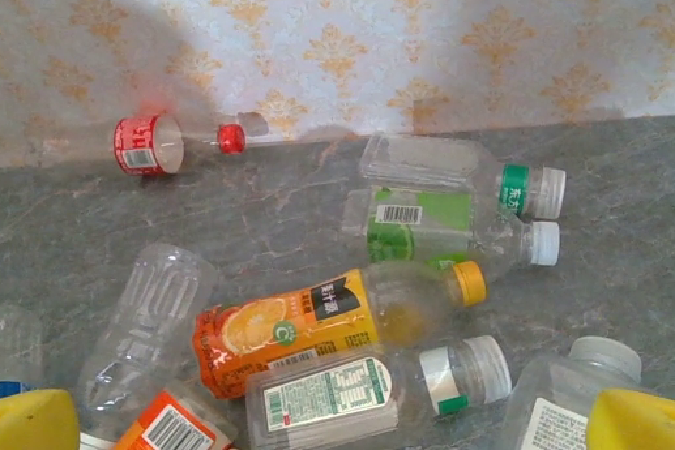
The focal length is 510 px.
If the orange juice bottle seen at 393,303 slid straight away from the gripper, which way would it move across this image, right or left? right
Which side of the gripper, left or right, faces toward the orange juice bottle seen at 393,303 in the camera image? right
